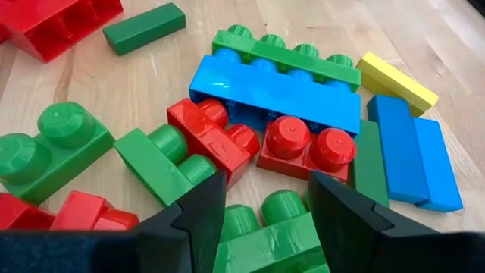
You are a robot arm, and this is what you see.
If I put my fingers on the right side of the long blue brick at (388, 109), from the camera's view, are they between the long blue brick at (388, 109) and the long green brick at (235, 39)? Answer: no
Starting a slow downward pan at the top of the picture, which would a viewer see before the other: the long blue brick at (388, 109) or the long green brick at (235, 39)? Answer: the long green brick
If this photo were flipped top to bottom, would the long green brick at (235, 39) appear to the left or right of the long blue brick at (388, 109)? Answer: left
